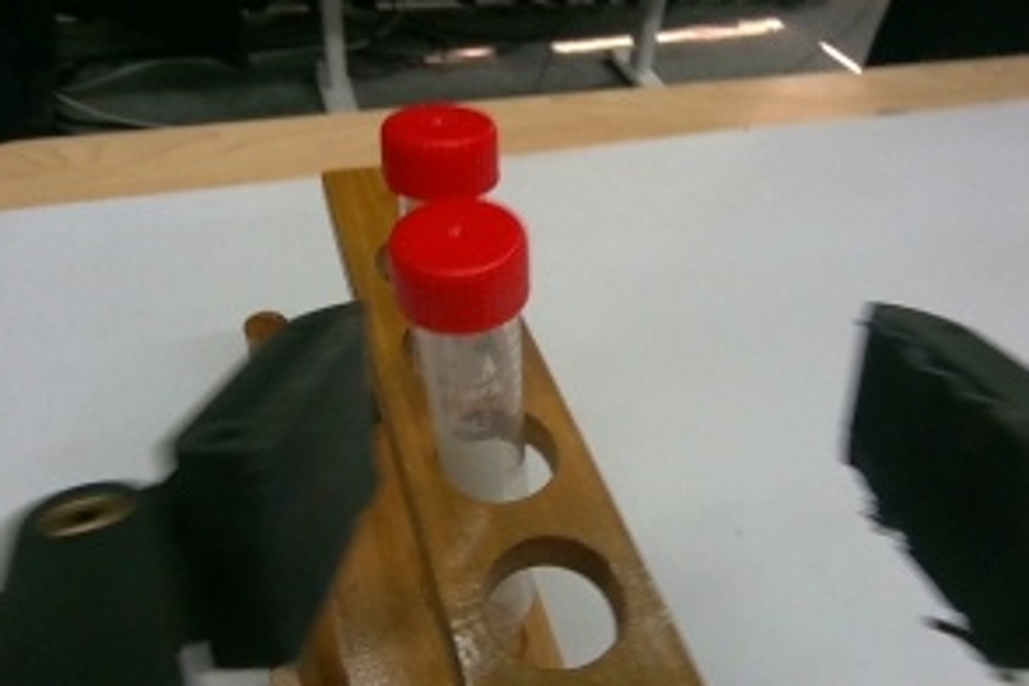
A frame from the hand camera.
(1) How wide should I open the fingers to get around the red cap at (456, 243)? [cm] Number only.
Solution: 1.9
